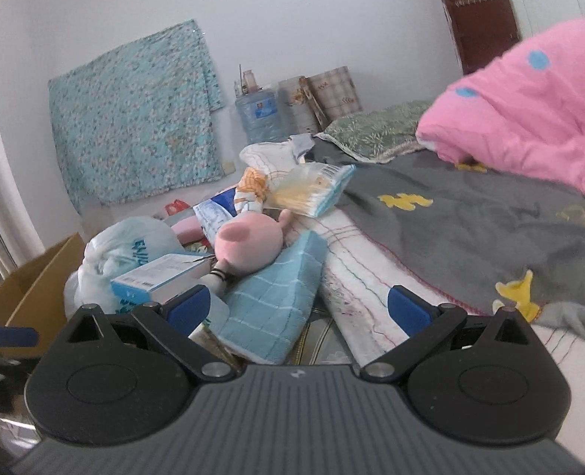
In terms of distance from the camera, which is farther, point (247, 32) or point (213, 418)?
point (247, 32)

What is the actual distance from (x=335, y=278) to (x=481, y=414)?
242mm

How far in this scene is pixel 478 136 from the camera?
0.388 m

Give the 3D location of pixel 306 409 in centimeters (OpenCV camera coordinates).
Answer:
(0.3, 3.4, 4.7)

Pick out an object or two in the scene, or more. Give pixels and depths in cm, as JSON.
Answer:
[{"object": "teal towel", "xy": [272, 305], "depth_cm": 27.7}, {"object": "blue box", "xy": [160, 277], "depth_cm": 29.1}, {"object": "pink plush toy", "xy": [249, 243], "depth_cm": 33.3}]

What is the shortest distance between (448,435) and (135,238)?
0.455 m

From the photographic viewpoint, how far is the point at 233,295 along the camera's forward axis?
0.320 metres

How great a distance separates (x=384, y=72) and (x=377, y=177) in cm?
181.7

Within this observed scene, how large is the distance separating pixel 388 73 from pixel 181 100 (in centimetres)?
156.5

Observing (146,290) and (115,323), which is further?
(146,290)

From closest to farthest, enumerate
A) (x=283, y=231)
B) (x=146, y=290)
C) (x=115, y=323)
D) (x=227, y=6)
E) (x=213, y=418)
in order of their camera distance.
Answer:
(x=213, y=418) → (x=115, y=323) → (x=146, y=290) → (x=283, y=231) → (x=227, y=6)

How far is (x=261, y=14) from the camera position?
149.6cm

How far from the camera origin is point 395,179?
1.641 feet

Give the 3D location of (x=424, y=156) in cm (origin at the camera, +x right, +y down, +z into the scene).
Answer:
(28.3, -17.3, 53.1)

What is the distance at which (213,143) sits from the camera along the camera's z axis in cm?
175.0

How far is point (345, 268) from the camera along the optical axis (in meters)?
0.283

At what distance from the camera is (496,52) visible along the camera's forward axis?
4.747 feet

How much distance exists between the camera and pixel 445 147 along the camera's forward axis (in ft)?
1.502
